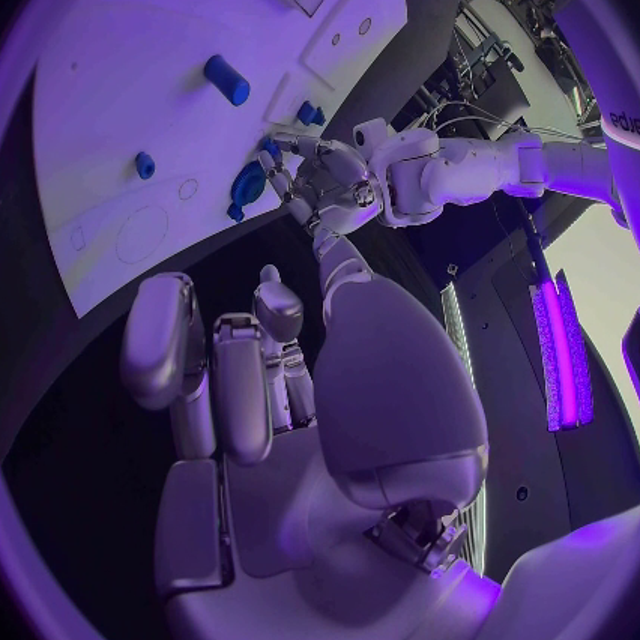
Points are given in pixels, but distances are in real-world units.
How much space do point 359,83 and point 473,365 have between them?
2489 millimetres

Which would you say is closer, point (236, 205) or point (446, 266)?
point (236, 205)

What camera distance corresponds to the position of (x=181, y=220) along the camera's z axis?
196 millimetres

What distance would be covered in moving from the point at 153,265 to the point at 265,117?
7.81 inches

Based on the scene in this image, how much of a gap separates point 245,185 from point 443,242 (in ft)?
10.600

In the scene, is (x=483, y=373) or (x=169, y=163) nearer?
(x=169, y=163)

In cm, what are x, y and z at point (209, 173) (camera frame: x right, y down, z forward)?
(-12.5, -13.0, 18.4)

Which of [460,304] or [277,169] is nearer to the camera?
[277,169]

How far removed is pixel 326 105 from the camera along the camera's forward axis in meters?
0.247

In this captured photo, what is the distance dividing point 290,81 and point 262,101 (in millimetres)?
36

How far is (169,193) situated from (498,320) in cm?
283.4

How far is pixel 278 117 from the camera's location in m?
0.192

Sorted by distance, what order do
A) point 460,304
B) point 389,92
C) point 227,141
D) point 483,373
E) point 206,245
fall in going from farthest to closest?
point 460,304 > point 483,373 > point 389,92 > point 206,245 > point 227,141

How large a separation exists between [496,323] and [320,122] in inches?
104.65

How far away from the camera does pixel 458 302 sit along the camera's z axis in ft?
8.308

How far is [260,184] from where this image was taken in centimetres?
26.3

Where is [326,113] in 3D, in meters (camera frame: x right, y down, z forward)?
(0.009, -0.272, 0.265)

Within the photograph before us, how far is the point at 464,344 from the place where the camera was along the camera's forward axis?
84.30 inches

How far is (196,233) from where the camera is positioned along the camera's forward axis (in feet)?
0.789

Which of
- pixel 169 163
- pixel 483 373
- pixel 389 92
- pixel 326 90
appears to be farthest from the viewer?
pixel 483 373

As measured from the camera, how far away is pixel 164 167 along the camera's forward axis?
12.8 cm

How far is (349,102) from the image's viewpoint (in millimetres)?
295

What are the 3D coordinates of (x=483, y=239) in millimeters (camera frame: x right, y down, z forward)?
(2505, -964, 2394)
